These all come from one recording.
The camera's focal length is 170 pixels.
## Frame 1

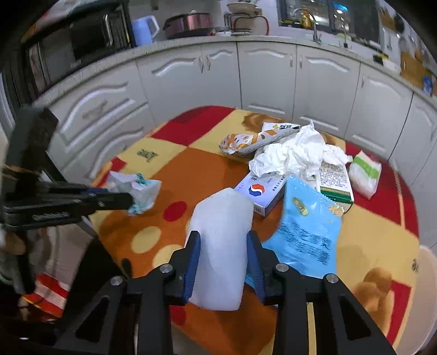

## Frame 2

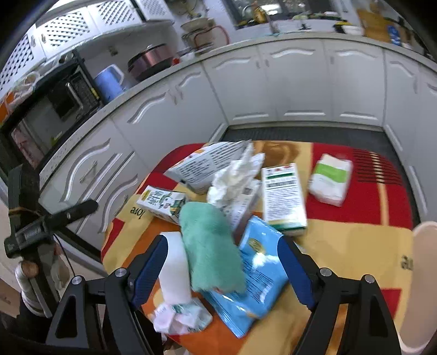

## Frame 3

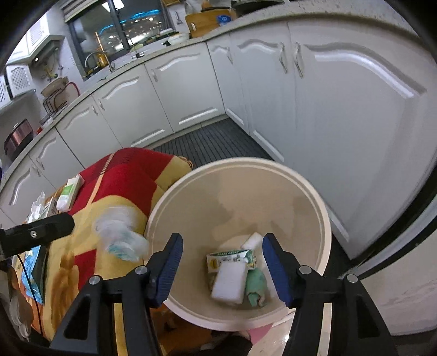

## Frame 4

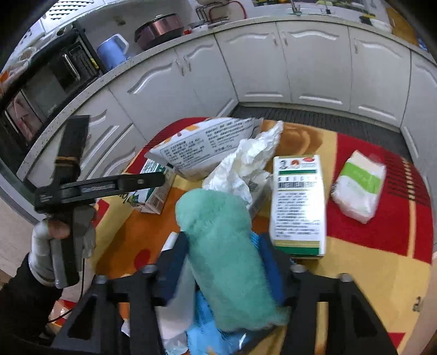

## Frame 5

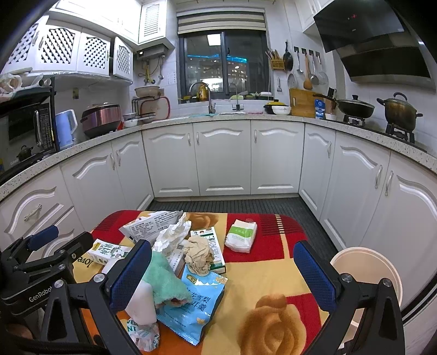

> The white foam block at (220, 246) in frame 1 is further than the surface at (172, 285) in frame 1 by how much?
About 4.3 cm
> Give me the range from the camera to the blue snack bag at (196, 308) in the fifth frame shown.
About 18.8 cm
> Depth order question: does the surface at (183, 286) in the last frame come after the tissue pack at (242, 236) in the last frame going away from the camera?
No
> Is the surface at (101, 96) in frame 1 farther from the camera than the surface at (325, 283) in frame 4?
Yes
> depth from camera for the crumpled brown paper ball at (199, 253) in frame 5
About 24.6 cm
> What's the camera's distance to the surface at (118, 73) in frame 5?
About 93.5 cm
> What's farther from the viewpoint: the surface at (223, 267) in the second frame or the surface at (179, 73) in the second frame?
The surface at (179, 73) in the second frame
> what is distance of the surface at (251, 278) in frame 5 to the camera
About 26.5 cm
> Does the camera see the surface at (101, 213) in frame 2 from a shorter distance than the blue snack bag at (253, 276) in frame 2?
No
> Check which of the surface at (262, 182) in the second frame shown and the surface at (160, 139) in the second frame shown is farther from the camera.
The surface at (160, 139) in the second frame shown
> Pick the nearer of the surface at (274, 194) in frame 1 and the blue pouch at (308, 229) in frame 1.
The blue pouch at (308, 229) in frame 1
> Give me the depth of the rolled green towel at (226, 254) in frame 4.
About 10.5 cm
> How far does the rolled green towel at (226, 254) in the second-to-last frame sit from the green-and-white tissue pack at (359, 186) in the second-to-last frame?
About 15.3 cm
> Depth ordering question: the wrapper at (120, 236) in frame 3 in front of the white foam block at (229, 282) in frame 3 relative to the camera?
Yes
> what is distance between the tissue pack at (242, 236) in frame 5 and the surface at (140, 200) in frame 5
About 118.2 cm
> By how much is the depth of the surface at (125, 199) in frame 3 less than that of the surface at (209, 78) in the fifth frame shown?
141.7 cm
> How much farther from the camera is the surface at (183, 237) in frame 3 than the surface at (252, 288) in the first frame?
19.4 cm
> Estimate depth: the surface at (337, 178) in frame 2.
About 19.6 cm
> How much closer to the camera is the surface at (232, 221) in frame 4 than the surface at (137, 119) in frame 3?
100.1 cm
